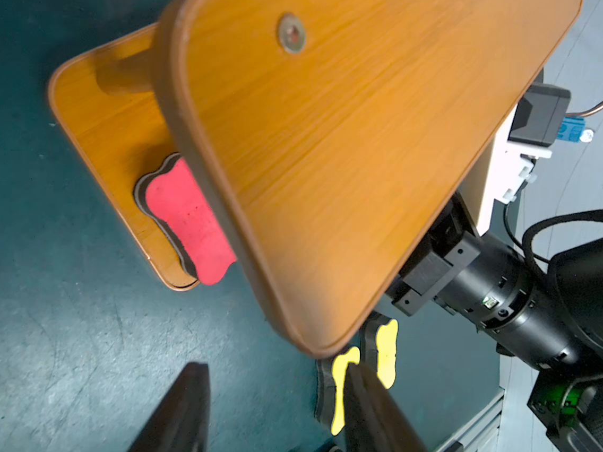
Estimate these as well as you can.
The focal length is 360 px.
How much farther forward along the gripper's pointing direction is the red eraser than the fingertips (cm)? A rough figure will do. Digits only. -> 10
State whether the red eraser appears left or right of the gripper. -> left
